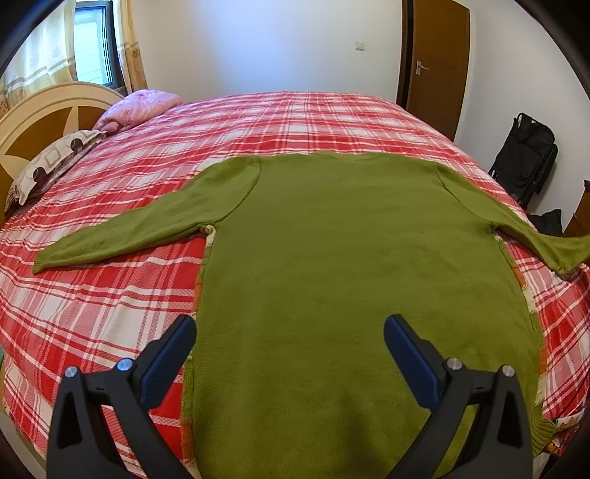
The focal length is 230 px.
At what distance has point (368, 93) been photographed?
1.707 m

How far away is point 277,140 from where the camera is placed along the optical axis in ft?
1.429

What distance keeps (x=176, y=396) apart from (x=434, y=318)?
0.224 metres

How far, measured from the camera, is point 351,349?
15.8 centimetres

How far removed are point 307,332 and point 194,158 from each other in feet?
1.300

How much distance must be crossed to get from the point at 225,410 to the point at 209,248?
15.2cm

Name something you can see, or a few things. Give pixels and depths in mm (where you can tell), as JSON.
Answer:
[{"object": "headboard", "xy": [44, 107]}, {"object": "brown door", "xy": [435, 63]}, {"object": "plaid bed", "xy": [111, 302], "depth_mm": 177}, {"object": "red plaid bedspread", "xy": [155, 295], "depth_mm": 187}, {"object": "pink quilt", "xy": [142, 105], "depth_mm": 828}]

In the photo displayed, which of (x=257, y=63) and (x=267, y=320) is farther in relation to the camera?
(x=257, y=63)

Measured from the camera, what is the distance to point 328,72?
1582mm

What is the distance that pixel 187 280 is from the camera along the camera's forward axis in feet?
0.648

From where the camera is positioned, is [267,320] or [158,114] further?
[158,114]

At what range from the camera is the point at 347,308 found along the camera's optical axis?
179 millimetres

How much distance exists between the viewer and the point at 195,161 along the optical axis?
0.390 metres

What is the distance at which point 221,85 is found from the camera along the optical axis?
1.628 m

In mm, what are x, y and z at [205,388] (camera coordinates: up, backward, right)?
(-100, -135, -60)

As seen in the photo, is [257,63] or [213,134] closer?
[213,134]

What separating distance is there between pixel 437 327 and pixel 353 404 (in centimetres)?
9.9

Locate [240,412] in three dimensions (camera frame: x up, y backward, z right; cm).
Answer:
(-11.3, -12.7, -3.3)
